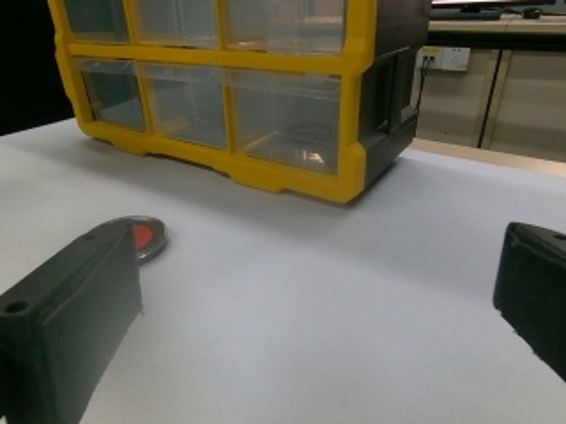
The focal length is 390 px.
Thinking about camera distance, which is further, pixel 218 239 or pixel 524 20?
pixel 524 20

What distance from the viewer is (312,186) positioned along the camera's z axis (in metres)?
0.33

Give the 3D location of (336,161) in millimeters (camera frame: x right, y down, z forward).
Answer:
(44, -42, 318)

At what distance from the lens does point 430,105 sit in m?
1.49

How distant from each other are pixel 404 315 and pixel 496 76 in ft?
4.60

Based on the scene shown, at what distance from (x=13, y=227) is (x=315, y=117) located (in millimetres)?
263

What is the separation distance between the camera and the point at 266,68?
1.012ft

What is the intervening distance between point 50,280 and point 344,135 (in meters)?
0.26

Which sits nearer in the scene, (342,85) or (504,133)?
(342,85)

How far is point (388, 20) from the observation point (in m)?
0.28

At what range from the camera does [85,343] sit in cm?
6.9

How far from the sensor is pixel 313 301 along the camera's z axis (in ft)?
0.75

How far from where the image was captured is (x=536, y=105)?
1.31 metres

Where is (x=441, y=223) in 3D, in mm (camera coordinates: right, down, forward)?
(125, 9, 304)

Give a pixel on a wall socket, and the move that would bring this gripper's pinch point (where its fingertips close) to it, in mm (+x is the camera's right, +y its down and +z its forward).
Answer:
(444, 59), offset (573, -556, 1265)

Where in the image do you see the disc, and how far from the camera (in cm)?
(145, 239), 27.8 cm

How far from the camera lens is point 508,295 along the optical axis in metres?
0.09

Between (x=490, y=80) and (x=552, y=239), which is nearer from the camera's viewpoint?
(x=552, y=239)

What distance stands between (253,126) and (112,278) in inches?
11.43
